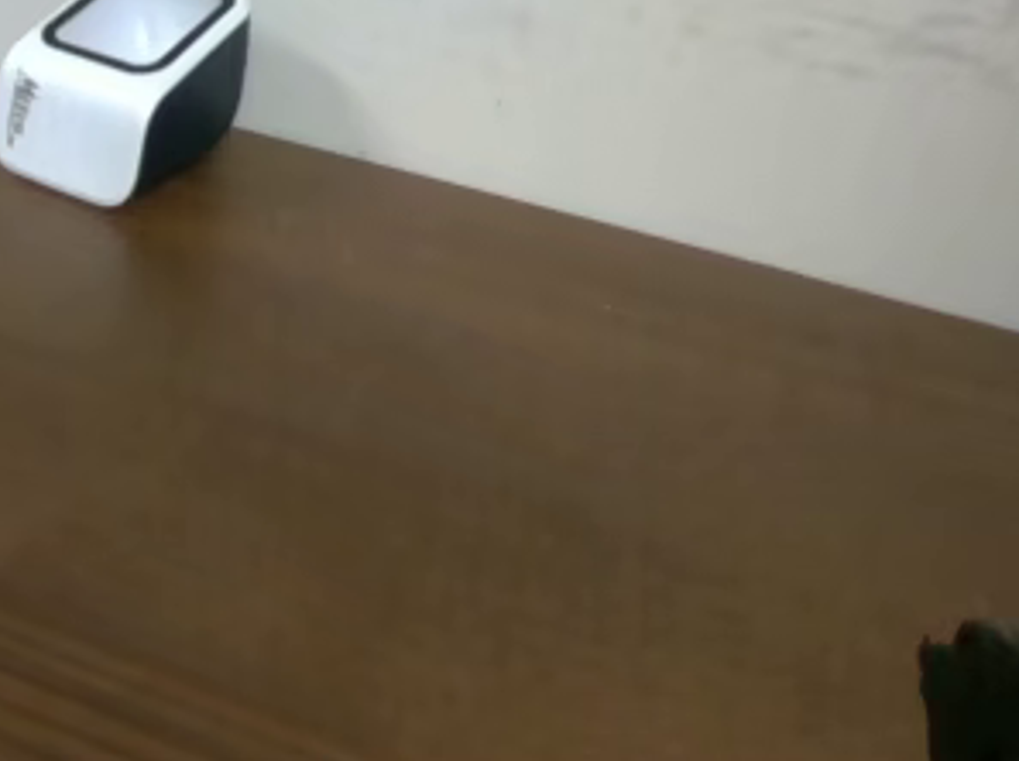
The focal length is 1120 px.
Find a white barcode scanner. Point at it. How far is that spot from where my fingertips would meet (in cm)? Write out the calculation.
Where the fingertips would meet: pixel (351, 678), depth: about 9.5 cm
White barcode scanner: pixel (114, 101), depth: about 52.6 cm
Forward = object depth - fingertip depth = 52.6 - 9.5 = 43.1 cm
Right of the fingertips: about -11.2 cm
Down from the fingertips: about -11.5 cm
Distance = sqrt(forward^2 + right^2 + down^2) = sqrt(43.1^2 + (-11.2)^2 + (-11.5)^2) = 46.0 cm
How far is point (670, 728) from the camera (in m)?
0.322
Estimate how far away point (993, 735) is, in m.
0.085
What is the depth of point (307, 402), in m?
0.433
